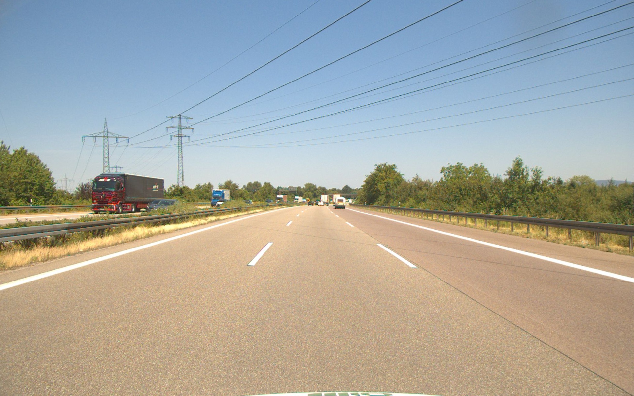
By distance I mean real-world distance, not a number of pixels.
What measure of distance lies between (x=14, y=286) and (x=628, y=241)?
1963 centimetres

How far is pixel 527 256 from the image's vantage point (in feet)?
48.1

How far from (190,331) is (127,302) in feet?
7.30

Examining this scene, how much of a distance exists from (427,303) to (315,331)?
2404 mm

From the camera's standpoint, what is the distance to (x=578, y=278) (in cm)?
1060

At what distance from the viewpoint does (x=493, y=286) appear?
953 cm

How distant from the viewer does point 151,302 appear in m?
7.82

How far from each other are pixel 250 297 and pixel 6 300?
11.9 feet

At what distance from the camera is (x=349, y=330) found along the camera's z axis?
246 inches

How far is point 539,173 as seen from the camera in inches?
1367

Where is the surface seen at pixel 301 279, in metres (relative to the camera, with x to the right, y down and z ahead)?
(-0.40, 1.54, 10.14)

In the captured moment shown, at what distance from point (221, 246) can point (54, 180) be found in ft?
173

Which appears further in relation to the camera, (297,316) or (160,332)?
(297,316)

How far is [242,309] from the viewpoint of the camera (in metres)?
7.40

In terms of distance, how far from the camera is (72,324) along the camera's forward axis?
256 inches

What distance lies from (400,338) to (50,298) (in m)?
5.52

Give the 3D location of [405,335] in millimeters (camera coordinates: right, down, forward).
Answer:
(942, 1533, 6076)

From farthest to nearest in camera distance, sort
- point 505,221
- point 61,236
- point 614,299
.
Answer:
1. point 505,221
2. point 61,236
3. point 614,299

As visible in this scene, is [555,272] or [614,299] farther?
[555,272]

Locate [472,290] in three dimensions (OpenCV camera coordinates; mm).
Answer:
(2576, 1559, 9139)

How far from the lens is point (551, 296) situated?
8505 millimetres

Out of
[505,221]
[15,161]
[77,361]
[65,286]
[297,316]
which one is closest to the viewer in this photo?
[77,361]

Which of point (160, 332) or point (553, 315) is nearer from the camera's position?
point (160, 332)
